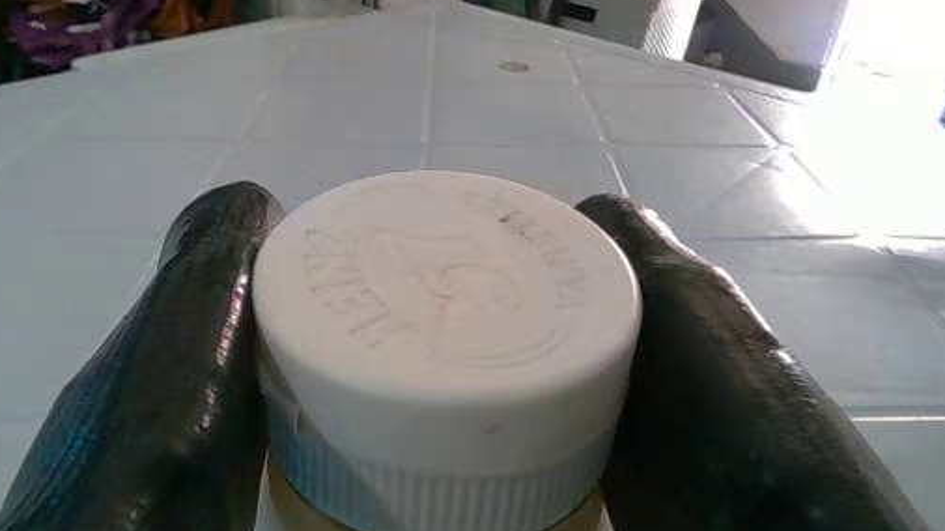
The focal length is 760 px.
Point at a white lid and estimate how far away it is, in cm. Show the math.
Pixel: (449, 316)
Edges: (266, 359), (628, 359)
Size in the image = 628 - 266 = 362 px
True size ~ 3.1 cm
Distance = focal length * true size / size in the image = 760 * 3.1 / 362 = 6.5 cm
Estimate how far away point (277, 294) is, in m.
0.070
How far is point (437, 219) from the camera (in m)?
0.081
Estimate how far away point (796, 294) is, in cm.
31.7
